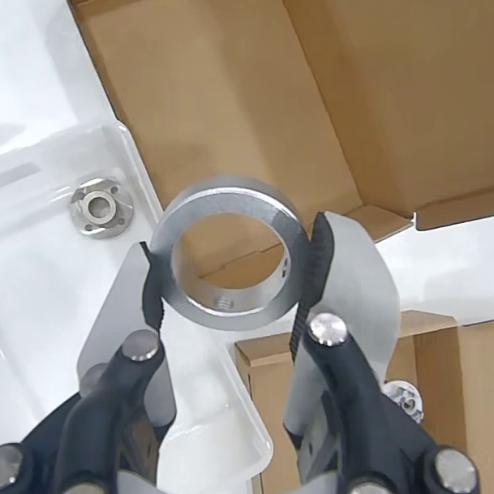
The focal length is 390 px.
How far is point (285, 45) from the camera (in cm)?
39.2
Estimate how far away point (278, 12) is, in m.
0.390
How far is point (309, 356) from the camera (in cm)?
8.3
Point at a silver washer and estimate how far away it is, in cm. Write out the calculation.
Position in the image: (100, 206)
Edges: (70, 208), (133, 208)
Size in the image = 133 - 70 = 63 px
Actual size: about 5.5 cm
Depth = focal length * actual size / size in the image = 390 * 5.5 / 63 = 34.0 cm
